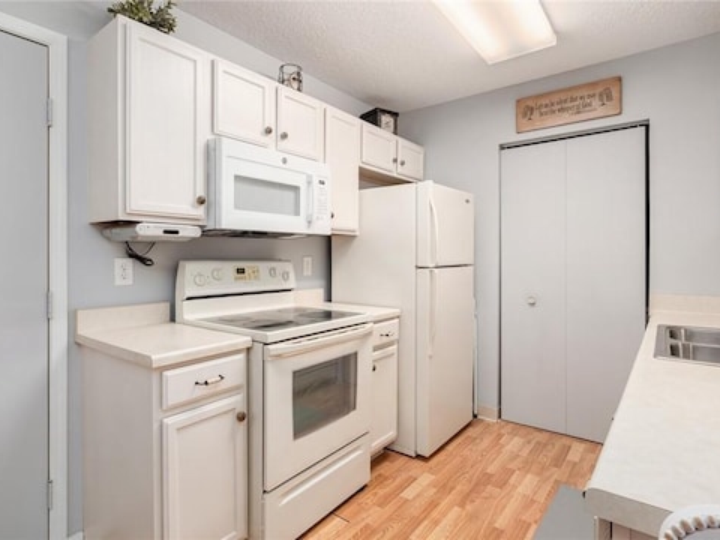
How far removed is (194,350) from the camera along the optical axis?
1444mm

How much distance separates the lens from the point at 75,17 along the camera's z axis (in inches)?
66.5

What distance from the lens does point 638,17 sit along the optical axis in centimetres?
230

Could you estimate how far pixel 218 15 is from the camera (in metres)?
2.12

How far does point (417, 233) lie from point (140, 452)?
71.6 inches

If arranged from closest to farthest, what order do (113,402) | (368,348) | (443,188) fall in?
(113,402) → (368,348) → (443,188)

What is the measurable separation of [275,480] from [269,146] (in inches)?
60.2

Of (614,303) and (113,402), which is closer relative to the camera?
(113,402)

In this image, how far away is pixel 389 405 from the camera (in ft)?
8.38

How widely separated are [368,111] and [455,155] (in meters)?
0.75

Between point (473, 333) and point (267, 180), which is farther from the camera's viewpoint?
point (473, 333)

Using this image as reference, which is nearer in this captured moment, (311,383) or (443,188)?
(311,383)

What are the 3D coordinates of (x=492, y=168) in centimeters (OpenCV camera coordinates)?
(96, -74, 321)

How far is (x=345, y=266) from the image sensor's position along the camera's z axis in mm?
2880

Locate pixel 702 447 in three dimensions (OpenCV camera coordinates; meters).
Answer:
(0.60, 0.31, 0.80)

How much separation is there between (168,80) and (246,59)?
851mm

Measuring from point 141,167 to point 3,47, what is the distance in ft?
2.12

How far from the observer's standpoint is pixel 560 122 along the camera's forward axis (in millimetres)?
2946

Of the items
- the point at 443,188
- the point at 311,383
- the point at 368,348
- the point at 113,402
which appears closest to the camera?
the point at 113,402

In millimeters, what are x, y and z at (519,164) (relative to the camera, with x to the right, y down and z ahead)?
(1121, -751, 3122)

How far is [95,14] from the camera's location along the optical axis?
5.75 ft

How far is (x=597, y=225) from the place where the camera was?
286cm

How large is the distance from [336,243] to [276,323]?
3.65 feet
